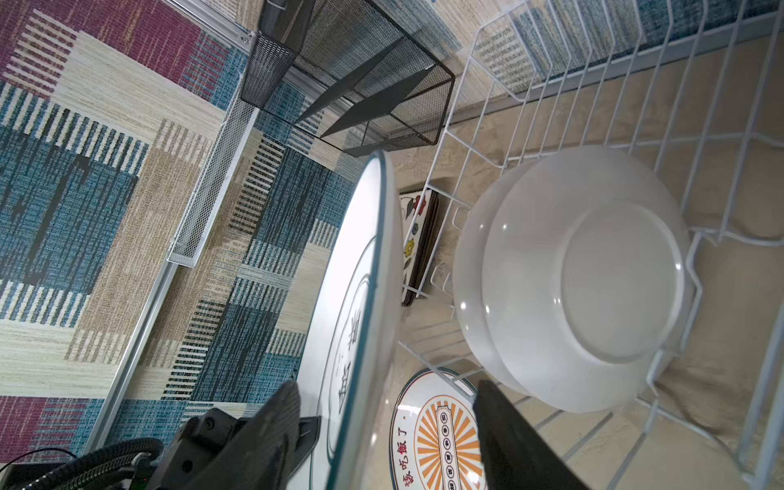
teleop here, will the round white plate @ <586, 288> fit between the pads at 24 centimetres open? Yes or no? Yes.
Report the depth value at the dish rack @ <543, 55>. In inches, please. Around 16.1 inches.
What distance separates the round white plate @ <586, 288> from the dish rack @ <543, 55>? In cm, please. Around 37.3 centimetres.
